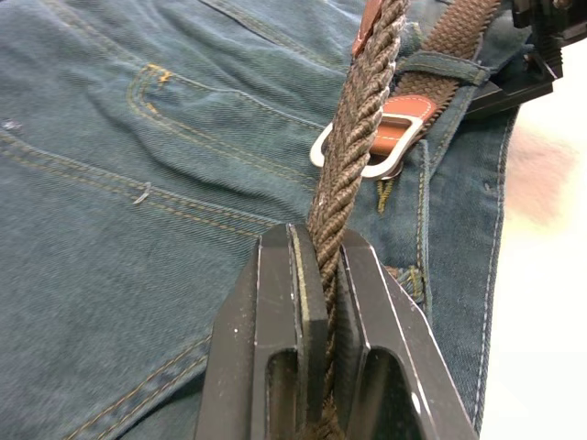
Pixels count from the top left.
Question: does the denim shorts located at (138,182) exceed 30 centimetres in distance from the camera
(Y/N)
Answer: N.

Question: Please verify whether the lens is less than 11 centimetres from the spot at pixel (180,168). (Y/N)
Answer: N.

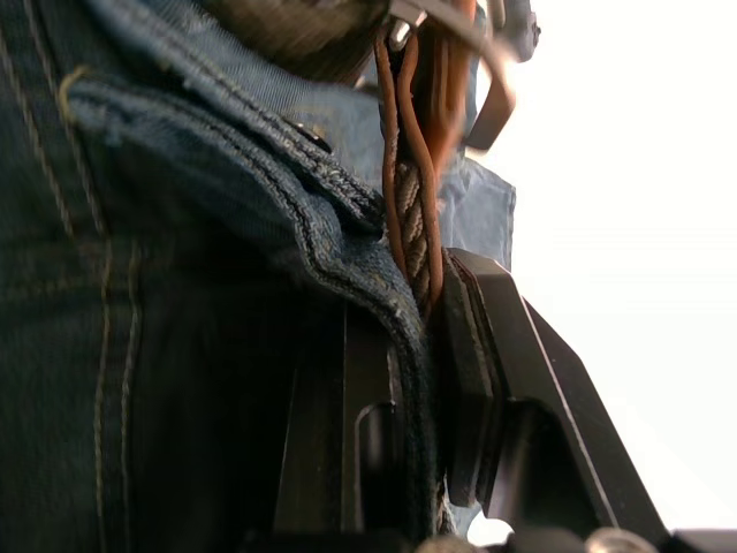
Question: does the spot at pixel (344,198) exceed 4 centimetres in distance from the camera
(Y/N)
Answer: Y.

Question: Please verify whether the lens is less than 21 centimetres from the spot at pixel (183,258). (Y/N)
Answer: Y.

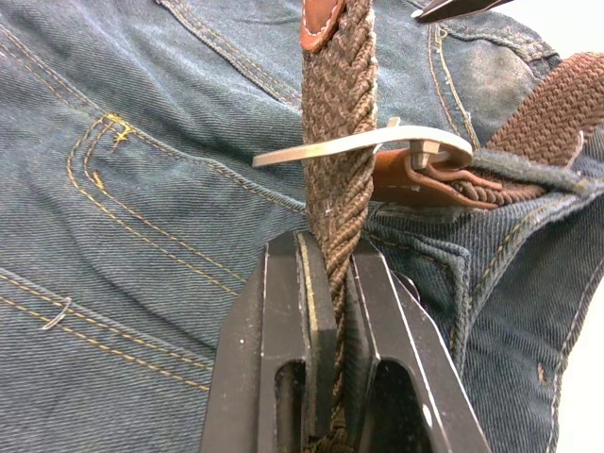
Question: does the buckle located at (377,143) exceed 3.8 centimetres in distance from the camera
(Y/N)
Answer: Y.

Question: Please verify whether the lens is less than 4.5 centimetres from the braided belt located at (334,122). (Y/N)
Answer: N.

